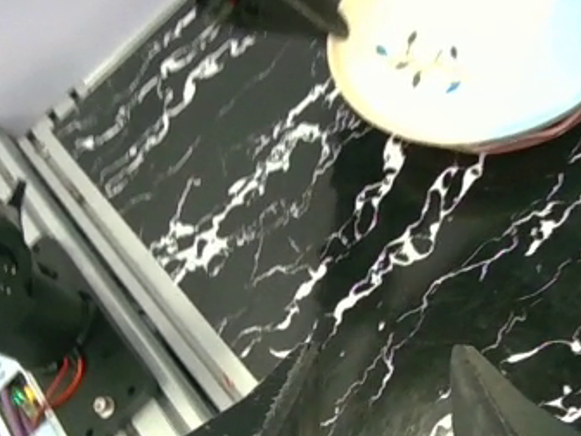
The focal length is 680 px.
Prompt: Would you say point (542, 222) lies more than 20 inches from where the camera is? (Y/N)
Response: N

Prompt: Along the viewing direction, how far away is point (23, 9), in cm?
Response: 71.4 centimetres, roughly.

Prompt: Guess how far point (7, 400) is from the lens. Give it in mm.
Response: About 538 millimetres from the camera.

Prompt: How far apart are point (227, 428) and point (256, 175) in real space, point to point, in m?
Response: Just about 0.443 metres.

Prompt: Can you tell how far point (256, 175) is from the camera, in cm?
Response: That's 53.5 centimetres.

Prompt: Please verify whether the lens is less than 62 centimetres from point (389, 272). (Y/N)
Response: Y

